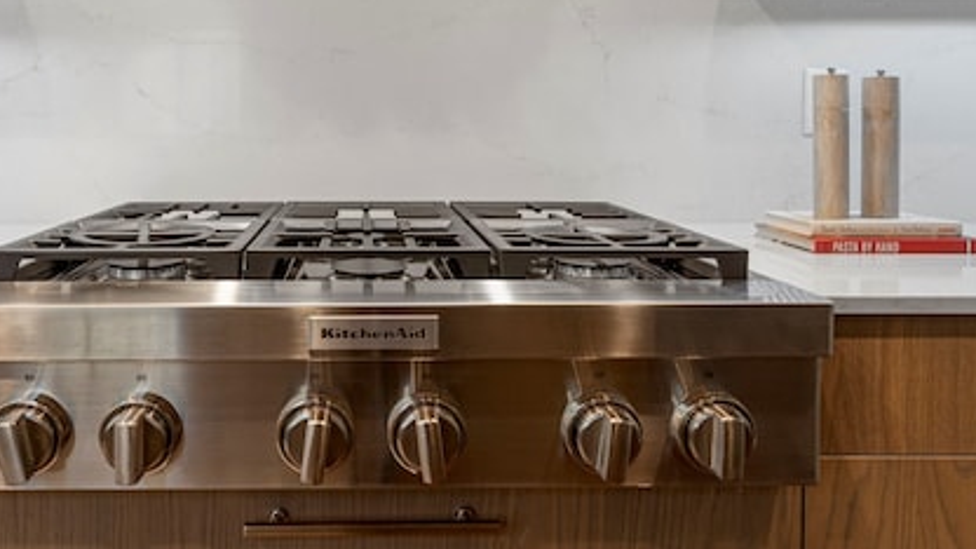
### Report the point-to-point distance between the stainless steel gas cooktop located at (364, 350) and the pepper grinder located at (831, 146). In m, please. Leave out the unit.
0.82

### What's the camera depth reading for the white book located at (862, 224), in m? Leave out the unit.
1.55

### Say the depth of the red book located at (873, 242). In m, please. Leave out the unit.
1.53

### In this image, which is closer: the pepper grinder located at (831, 146) or point (557, 376)?
point (557, 376)

### Can you estimate how far the white book located at (862, 224) is from the red book located at (873, 242), in m? Leave out the unit.
0.03

